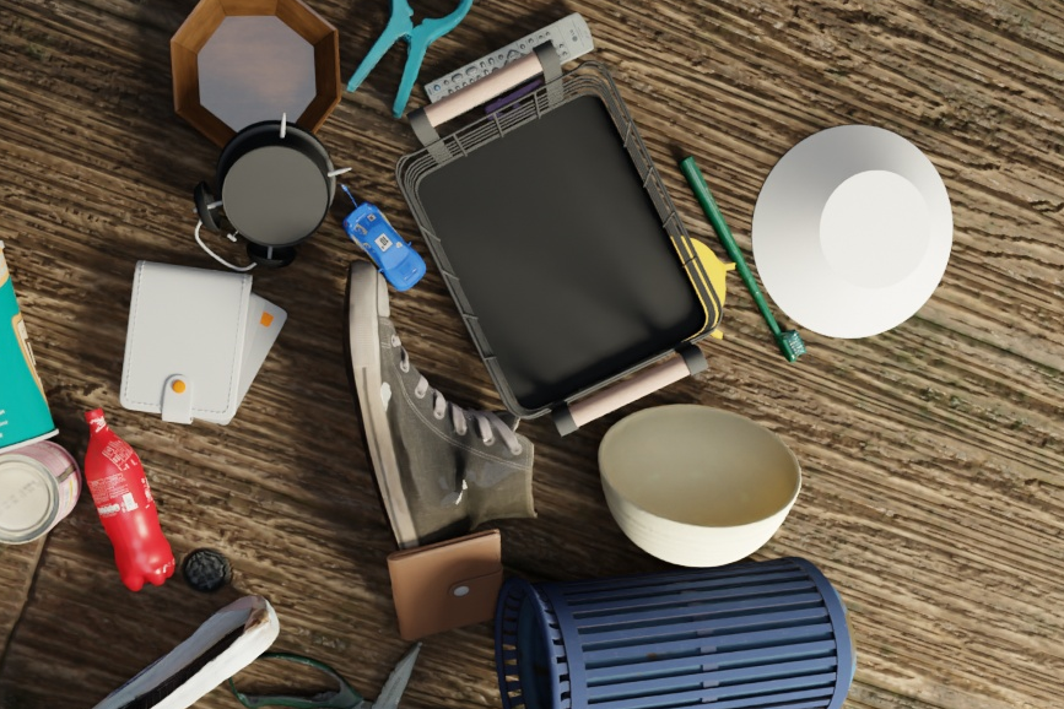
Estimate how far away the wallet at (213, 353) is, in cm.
85.9
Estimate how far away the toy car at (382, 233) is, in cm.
85.3
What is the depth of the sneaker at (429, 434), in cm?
85.6
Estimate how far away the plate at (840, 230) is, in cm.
91.1
